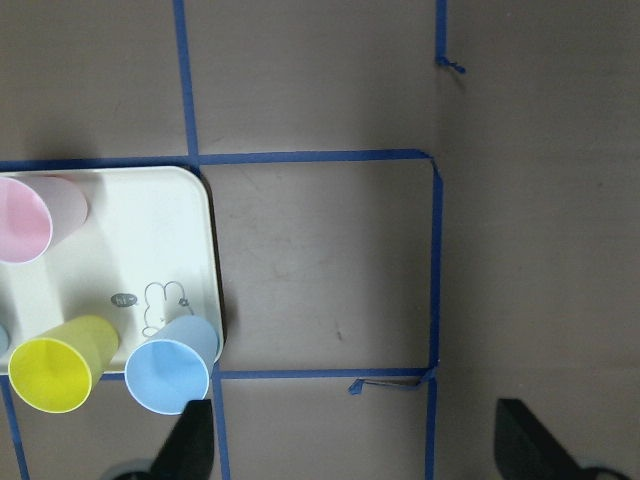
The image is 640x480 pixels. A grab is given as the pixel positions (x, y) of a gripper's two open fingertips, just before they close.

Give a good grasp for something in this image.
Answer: [[135, 337], [217, 383]]

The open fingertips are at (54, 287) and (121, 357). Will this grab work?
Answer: No

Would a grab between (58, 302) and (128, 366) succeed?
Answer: No

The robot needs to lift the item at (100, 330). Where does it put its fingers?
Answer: [[36, 324], [105, 386]]

